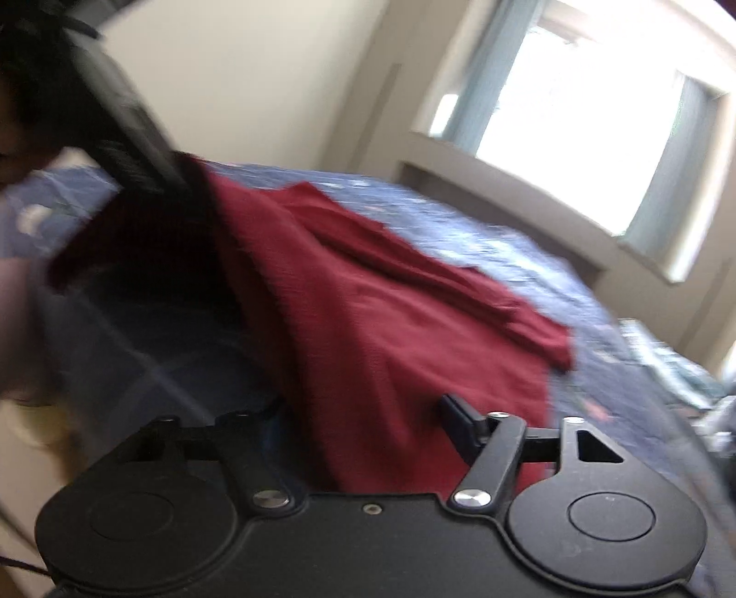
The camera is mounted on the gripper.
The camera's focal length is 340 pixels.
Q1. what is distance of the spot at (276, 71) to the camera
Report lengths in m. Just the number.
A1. 1.3

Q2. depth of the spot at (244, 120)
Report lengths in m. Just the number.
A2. 1.4

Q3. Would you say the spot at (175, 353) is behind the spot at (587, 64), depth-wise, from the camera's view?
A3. Nope

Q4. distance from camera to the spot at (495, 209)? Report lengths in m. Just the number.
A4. 1.9

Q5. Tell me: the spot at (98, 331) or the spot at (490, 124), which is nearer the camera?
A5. spot at (98, 331)

